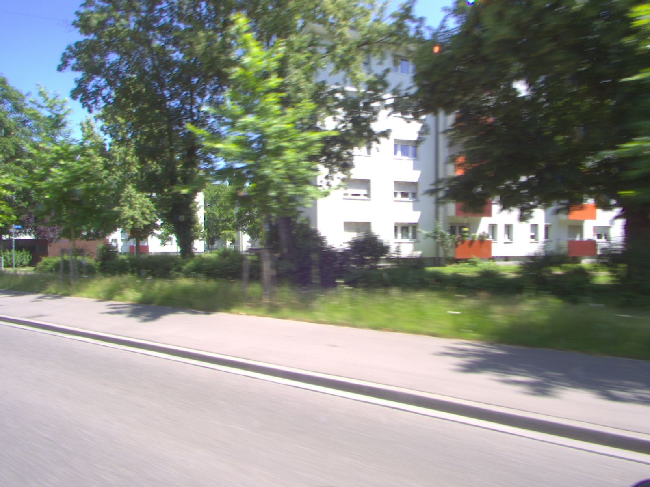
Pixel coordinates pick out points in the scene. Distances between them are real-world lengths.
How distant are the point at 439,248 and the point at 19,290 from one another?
22749mm

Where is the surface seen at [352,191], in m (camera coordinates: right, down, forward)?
(1.78, -3.17, 25.35)

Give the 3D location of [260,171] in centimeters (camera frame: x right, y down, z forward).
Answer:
(-140, -153, 877)

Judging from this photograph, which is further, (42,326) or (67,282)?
(67,282)

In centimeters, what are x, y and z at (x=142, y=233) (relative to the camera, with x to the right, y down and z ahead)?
(-1150, -61, 2524)

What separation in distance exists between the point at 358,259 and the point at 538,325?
733 cm

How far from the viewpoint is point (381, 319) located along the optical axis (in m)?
7.09

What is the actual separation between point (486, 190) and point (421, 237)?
1495cm

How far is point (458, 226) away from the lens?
90.0ft

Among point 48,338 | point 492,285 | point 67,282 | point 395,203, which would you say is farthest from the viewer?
point 395,203

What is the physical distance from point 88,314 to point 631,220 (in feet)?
47.0

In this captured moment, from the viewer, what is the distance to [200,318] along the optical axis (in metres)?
8.15

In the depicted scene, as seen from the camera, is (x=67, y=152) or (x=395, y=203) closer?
(x=67, y=152)

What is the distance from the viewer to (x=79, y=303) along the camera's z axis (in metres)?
10.4

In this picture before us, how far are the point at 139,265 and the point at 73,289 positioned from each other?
581 cm

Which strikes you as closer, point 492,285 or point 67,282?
point 492,285

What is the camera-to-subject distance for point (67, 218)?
44.6 ft

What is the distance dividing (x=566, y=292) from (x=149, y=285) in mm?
10827

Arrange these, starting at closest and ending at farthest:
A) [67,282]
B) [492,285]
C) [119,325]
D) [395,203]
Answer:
[119,325], [492,285], [67,282], [395,203]

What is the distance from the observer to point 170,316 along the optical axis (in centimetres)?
831

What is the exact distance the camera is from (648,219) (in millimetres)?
11152

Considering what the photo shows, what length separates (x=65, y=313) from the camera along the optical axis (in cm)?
889

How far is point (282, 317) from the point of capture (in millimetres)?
7932
